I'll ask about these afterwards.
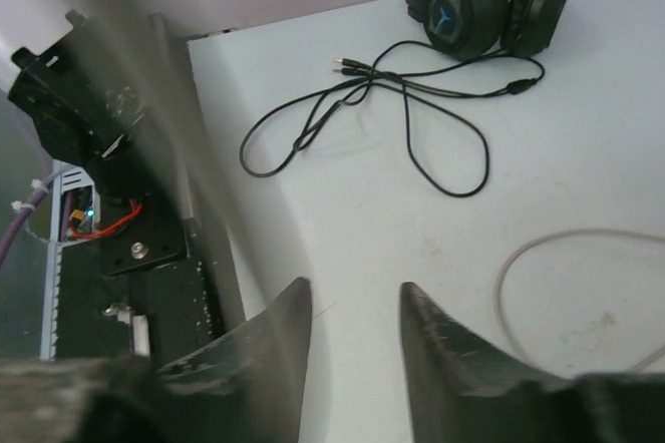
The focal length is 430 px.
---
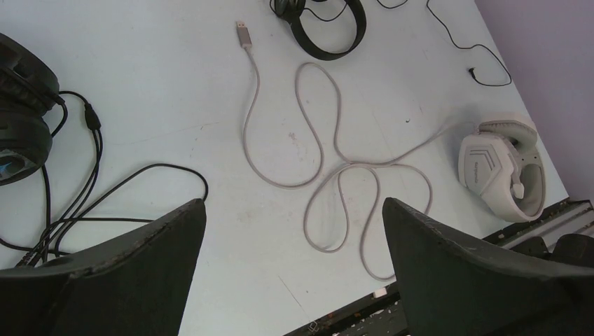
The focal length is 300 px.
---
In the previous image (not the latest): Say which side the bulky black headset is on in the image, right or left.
right
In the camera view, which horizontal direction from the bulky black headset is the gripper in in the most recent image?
right
